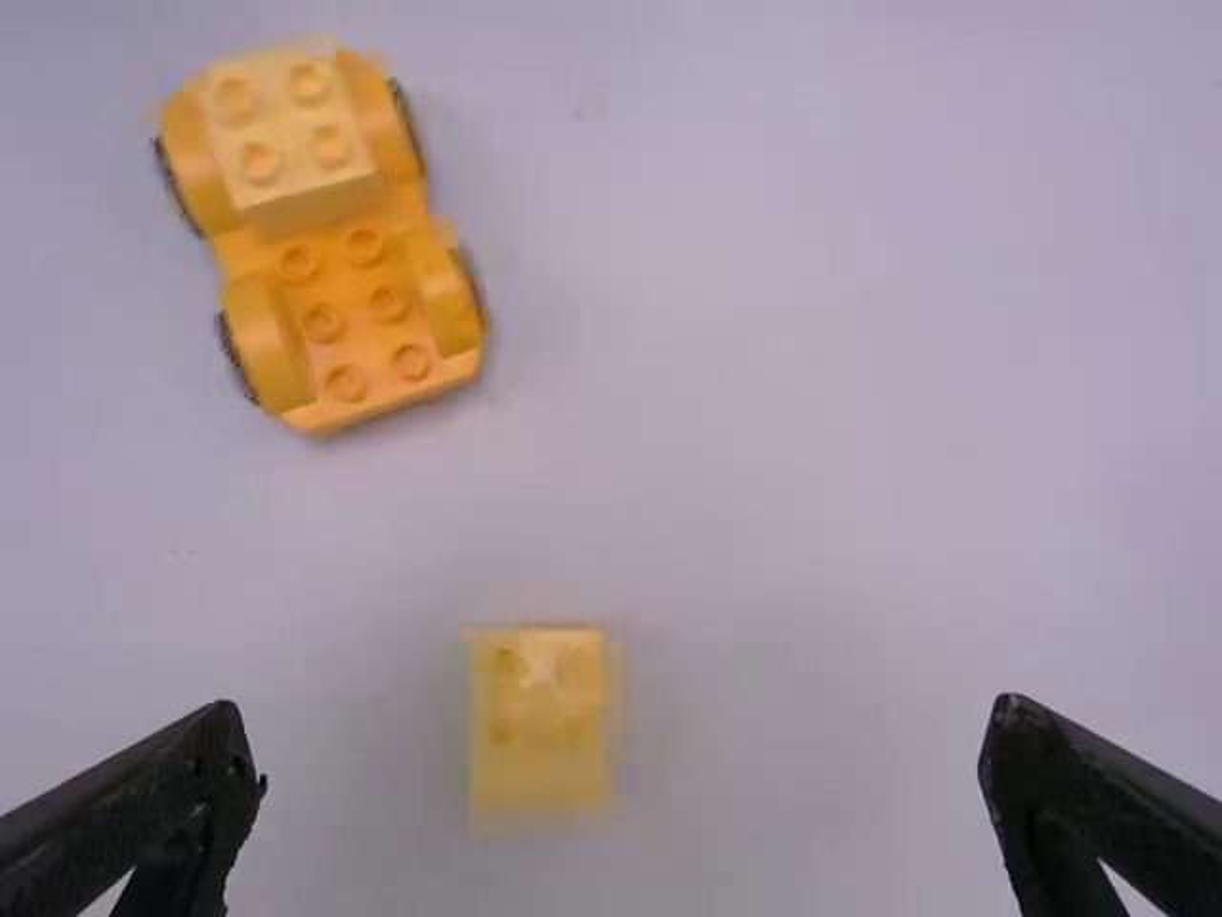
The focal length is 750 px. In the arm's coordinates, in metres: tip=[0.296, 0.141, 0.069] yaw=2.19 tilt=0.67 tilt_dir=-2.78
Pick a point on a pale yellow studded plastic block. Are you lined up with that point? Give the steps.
Pale yellow studded plastic block: at (545, 682)
Going straight down, the gripper lands at: (547, 681)
Error right in the image ≈ -0.001 m
Error up in the image ≈ 0.000 m
Image right, in the arm's axes = (cos(yaw), sin(yaw)) = (cos(2.19), sin(2.19)) = (-0.580, 0.814)
Image up, in the arm's axes = (-sin(yaw), cos(yaw)) = (-0.814, -0.580)
Move = error right × image right + error up × image up = -0.001 × (-0.580, 0.814) + 0.000 × (-0.814, -0.580) = (0.001, -0.001) m
Goal = tip + move = (0.296, 0.141) + (0.001, -0.001) = (0.297, 0.140) m
Length of the move = √(0.001² + (-0.001)²) = 0.001 m
Lined up (within 0.02 m)? 0.001 < 0.02, so yes
